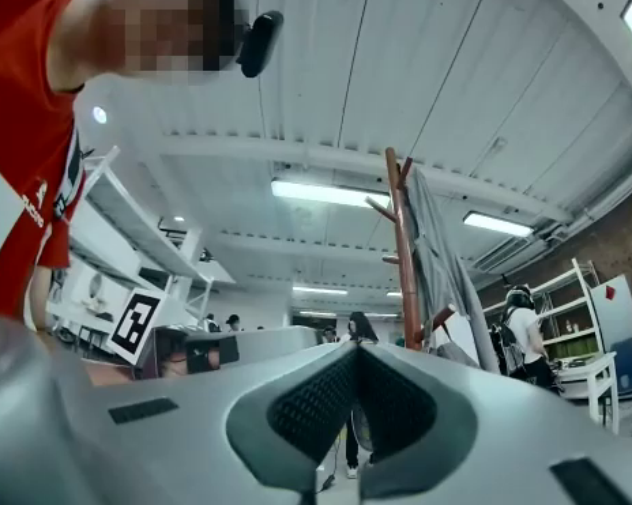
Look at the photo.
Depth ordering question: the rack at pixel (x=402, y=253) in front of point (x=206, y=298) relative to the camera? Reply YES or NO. YES
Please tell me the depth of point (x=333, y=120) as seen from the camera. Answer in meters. approx. 1.62 m
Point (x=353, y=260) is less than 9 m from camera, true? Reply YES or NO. YES
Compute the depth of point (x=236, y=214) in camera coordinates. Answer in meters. approx. 3.11 m
